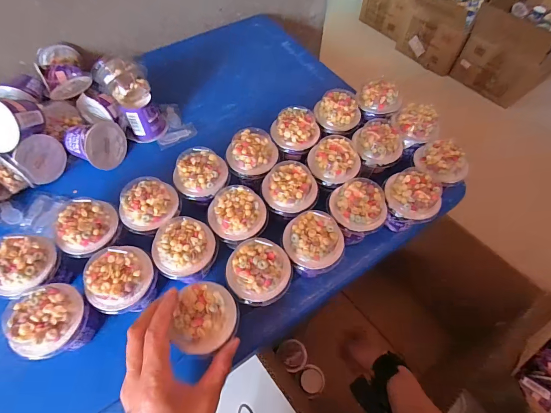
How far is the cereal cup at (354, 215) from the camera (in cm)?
39.4
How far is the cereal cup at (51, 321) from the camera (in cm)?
33.0
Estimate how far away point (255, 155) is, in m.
0.401
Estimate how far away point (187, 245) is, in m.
0.340
